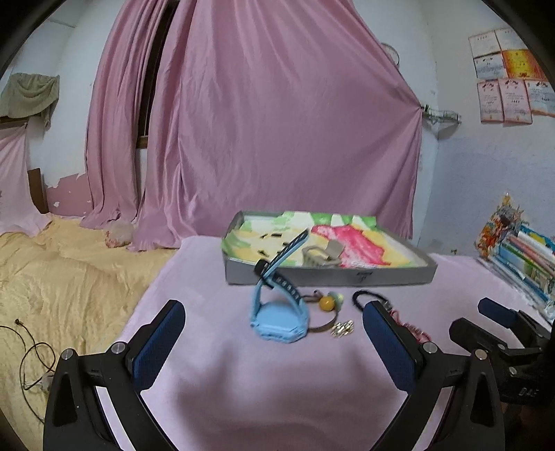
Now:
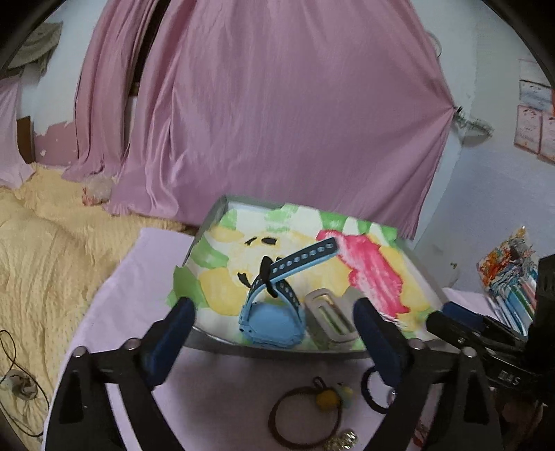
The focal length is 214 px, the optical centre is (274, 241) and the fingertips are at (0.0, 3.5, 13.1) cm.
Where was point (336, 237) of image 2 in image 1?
[325, 229]
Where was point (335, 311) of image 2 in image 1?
[323, 252]
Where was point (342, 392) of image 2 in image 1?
[337, 298]
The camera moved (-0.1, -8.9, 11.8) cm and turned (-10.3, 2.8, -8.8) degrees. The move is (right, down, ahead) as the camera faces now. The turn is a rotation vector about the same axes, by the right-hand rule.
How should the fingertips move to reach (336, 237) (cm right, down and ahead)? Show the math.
Match in image 1: (325, 229)
Lens distortion: small
With the camera's turn undone = (325, 229) rotated by (10.3, -2.8, 8.8) degrees = (319, 197)
Shift in y = 197 - 237 = -40 px
Pixels from centre = 197 - 241 = -44 px
Depth = (focal length * move down - pixels from centre * move ahead) / shift = (214 * (-8.9) - (-44) * 11.8) / (-40) = (-1904.6 - (-519.2)) / (-40) = -1385.4 / (-40) = 34.6 cm
Right of the camera ≈ 10.3 cm
Down from the camera ≈ -0.8 cm
Offset = (right, down, depth) - fingertips = (10.3, -0.8, 34.6) - (0.0, 3.5, 13.1) = (10.3, -4.3, 21.5) cm
Is that point where the fingertips would close? no
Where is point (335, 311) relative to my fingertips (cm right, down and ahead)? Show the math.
Match in image 1: (323, 252)
Lens distortion: small
With the camera's turn undone = (323, 252) rotated by (10.3, -2.8, 8.8) degrees = (313, 220)
Shift in y = 220 - 311 = -91 px
Pixels from centre = 220 - 241 = -21 px
Depth = (focal length * move down - pixels from centre * move ahead) / shift = (214 * (-8.9) - (-21) * 11.8) / (-91) = (-1904.6 - (-247.8)) / (-91) = -1656.8 / (-91) = 18.2 cm
Right of the camera ≈ 5.5 cm
Down from the camera ≈ 6.3 cm
Offset = (right, down, depth) - fingertips = (5.5, 6.3, 18.2) - (0.0, 3.5, 13.1) = (5.5, 2.8, 5.1) cm
Is that point where the fingertips would close? no
